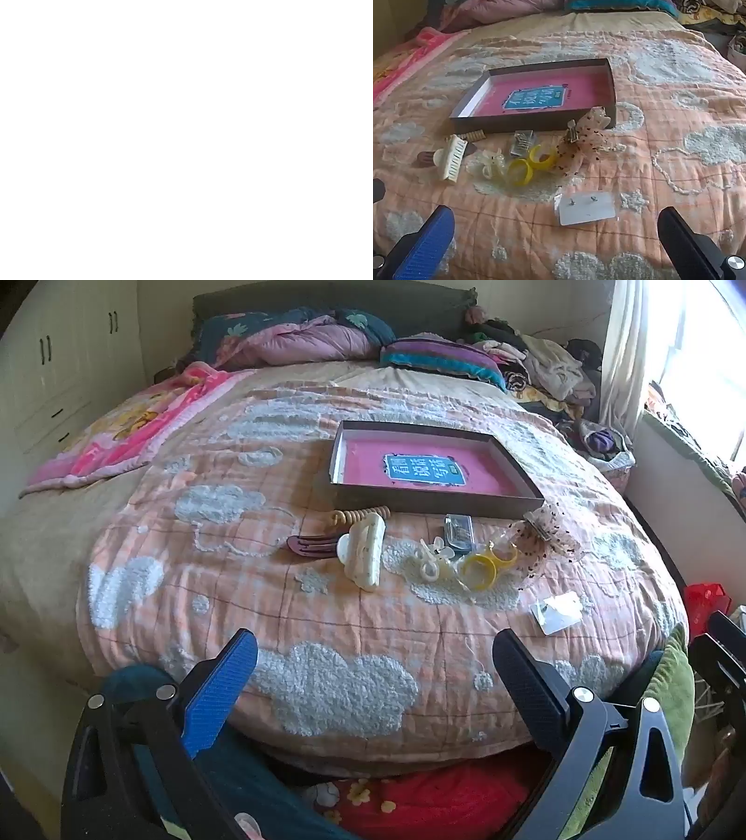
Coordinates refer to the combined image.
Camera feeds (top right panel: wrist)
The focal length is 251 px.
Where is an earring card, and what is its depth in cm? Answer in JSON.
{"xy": [587, 208], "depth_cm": 28.4}
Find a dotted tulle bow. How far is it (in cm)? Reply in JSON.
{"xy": [587, 137], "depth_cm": 31.1}
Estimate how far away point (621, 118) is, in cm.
41.8
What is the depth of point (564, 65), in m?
0.575
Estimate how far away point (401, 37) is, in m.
2.489
